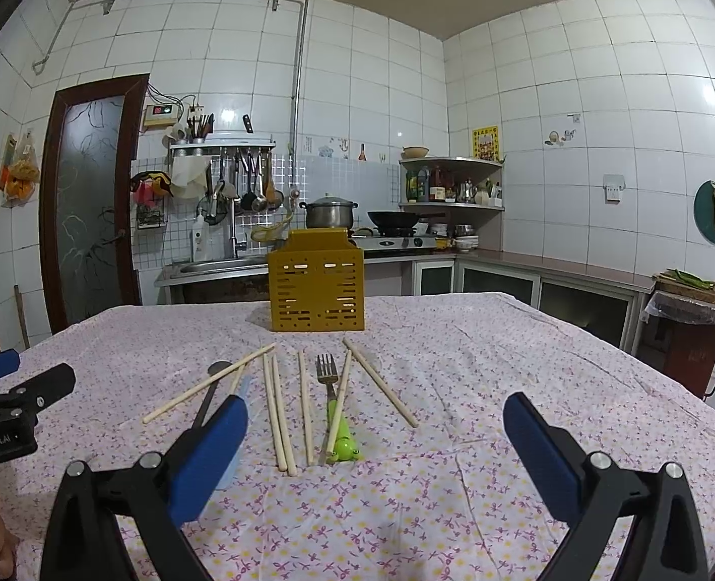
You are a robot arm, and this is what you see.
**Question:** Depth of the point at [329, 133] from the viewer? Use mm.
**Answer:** 1799 millimetres

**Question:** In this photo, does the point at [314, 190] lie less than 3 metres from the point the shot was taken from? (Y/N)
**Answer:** Y

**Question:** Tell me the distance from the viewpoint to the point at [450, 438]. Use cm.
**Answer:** 22.6 centimetres

